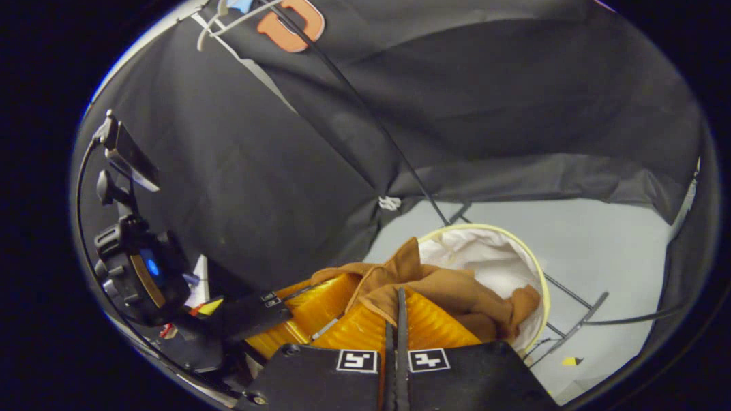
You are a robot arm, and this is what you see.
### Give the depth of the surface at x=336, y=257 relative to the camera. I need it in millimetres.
Roughly 1274 mm from the viewpoint.

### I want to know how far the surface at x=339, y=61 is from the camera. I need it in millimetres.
615 mm.

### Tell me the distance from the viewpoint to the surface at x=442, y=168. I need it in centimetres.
Somewhere near 97.6 cm.

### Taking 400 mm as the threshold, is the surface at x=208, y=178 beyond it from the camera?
yes

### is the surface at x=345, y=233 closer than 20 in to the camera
no

